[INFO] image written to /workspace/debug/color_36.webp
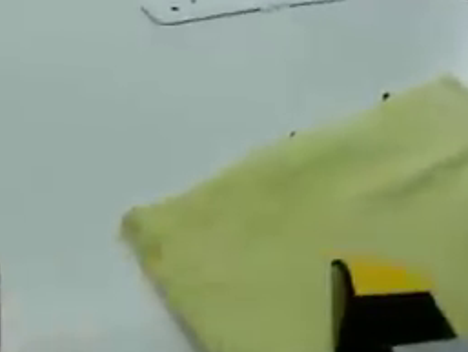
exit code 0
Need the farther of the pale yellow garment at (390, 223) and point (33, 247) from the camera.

pale yellow garment at (390, 223)

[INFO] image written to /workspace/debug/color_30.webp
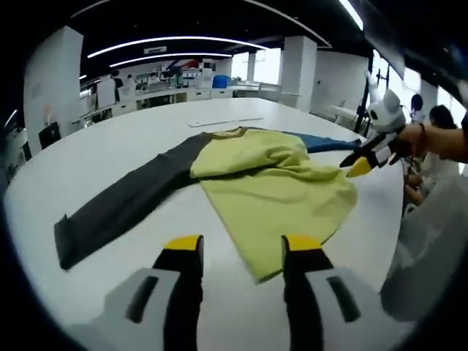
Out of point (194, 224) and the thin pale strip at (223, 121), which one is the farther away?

thin pale strip at (223, 121)

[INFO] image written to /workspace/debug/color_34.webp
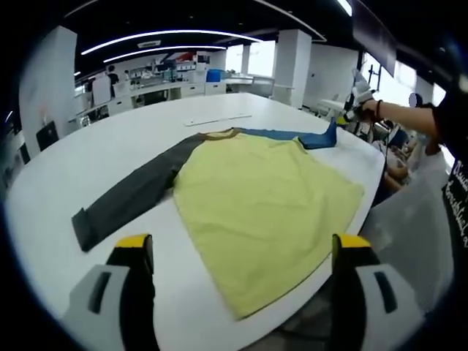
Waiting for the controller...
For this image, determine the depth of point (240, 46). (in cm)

469.3

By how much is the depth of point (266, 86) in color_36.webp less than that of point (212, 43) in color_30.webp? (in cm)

392.0

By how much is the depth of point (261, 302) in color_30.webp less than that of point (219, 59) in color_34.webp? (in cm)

516.7

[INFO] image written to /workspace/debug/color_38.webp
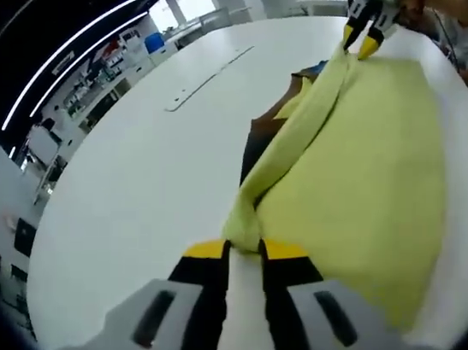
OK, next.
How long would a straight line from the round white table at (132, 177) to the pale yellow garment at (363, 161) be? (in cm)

30.5

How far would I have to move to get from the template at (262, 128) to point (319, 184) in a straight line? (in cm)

9.5

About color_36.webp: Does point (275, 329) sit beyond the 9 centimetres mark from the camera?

yes

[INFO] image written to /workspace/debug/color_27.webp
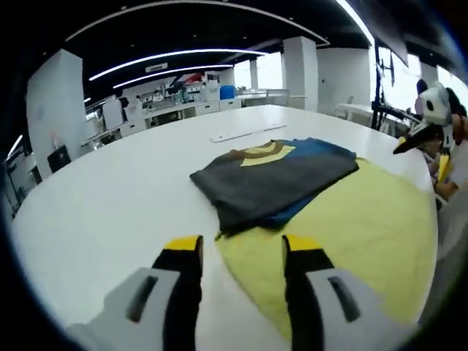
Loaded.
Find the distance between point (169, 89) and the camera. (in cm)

464.3

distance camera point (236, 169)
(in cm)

28.7

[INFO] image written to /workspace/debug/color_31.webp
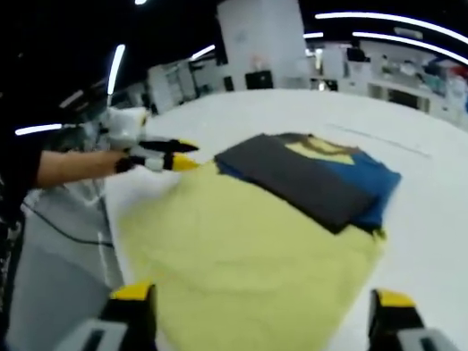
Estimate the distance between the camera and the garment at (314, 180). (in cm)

26.3

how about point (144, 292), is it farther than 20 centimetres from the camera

no

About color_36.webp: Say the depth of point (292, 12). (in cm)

43.2

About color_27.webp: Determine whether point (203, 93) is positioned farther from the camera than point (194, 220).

yes

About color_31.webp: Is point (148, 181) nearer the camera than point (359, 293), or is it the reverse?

point (359, 293)

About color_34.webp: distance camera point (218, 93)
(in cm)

235.9

